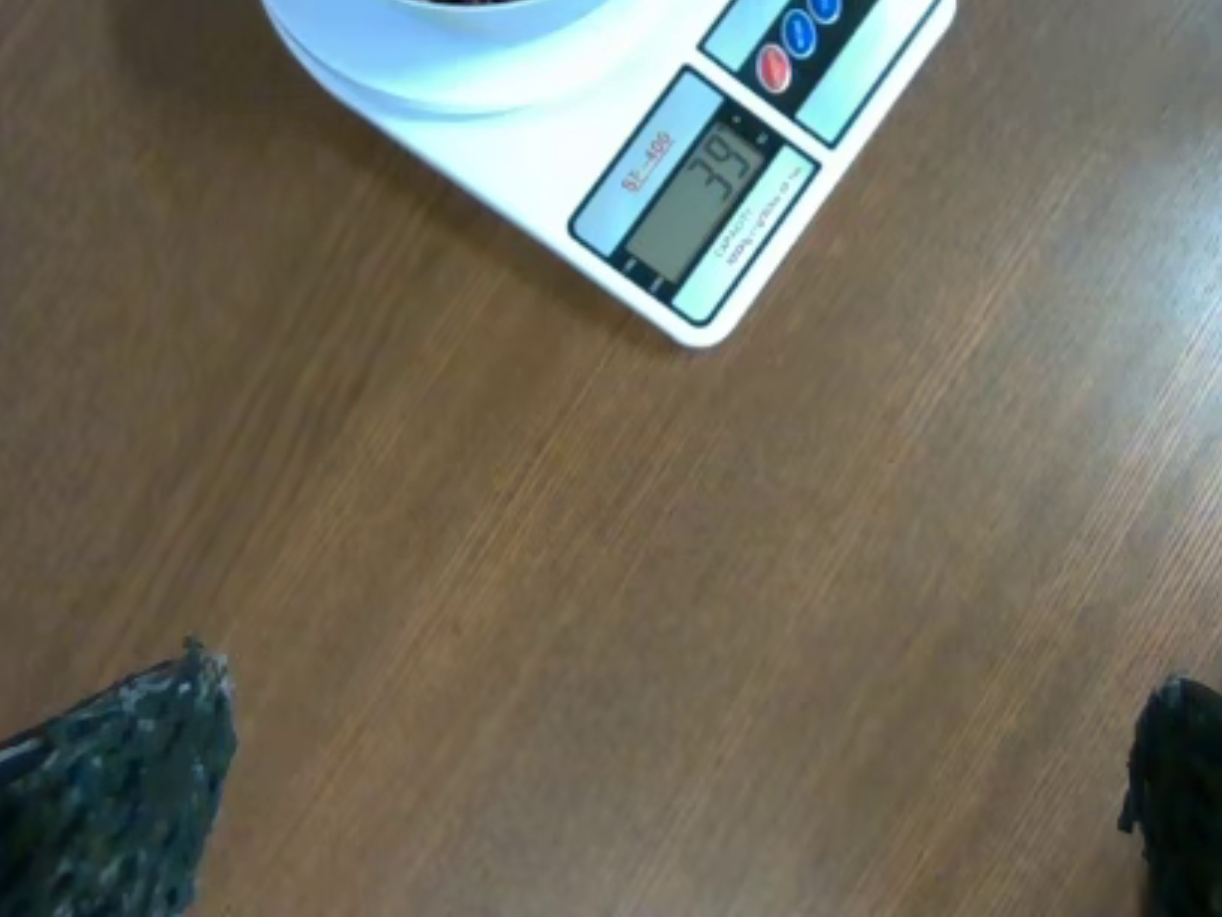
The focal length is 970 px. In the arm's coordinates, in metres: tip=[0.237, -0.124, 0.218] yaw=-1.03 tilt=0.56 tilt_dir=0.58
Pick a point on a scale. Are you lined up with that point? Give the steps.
Scale: at (658, 126)
Going straight down, the gripper lands at: (709, 553)
Offset right in the image ≈ -0.018 m
Offset up in the image ≈ 0.138 m
Image right, in the arm's axes = (cos(yaw), sin(yaw)) = (cos(-1.03), sin(-1.03)) = (0.515, -0.857)
Image up, in the arm's axes = (-sin(yaw), cos(yaw)) = (0.857, 0.515)
Move = offset right × image right + offset up × image up = -0.018 × (0.515, -0.857) + 0.138 × (0.857, 0.515) = (0.109, 0.086) m
Goal = tip + move = (0.237, -0.124) + (0.109, 0.086) = (0.346, -0.038) m
Length of the move = √(0.109² + 0.086²) = 0.139 m
Lined up (within 0.02 m)? 0.139 ≥ 0.02, so no
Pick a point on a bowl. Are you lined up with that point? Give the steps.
Bowl: at (521, 16)
Going straight down, the gripper lands at: (709, 553)
Offset right in the image ≈ -0.052 m
Offset up in the image ≈ 0.149 m
Image right, in the arm's axes = (cos(yaw), sin(yaw)) = (cos(-1.03), sin(-1.03)) = (0.515, -0.857)
Image up, in the arm's axes = (-sin(yaw), cos(yaw)) = (0.857, 0.515)
Move = offset right × image right + offset up × image up = -0.052 × (0.515, -0.857) + 0.149 × (0.857, 0.515) = (0.101, 0.121) m
Goal = tip + move = (0.237, -0.124) + (0.101, 0.121) = (0.338, -0.003) m
Length of the move = √(0.101² + 0.121²) = 0.158 m
Lined up (within 0.02 m)? 0.158 ≥ 0.02, so no
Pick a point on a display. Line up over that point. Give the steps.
Display: at (727, 159)
Going straight down, the gripper lands at: (709, 553)
Offset right in the image ≈ 0.005 m
Offset up in the image ≈ 0.128 m
Image right, in the arm's axes = (cos(yaw), sin(yaw)) = (cos(-1.03), sin(-1.03)) = (0.515, -0.857)
Image up, in the arm's axes = (-sin(yaw), cos(yaw)) = (0.857, 0.515)
Move = offset right × image right + offset up × image up = 0.005 × (0.515, -0.857) + 0.128 × (0.857, 0.515) = (0.112, 0.062) m
Goal = tip + move = (0.237, -0.124) + (0.112, 0.062) = (0.349, -0.062) m
Length of the move = √(0.112² + 0.062²) = 0.128 m
Lined up before the move (within 0.02 m)? 0.128 ≥ 0.02, so no
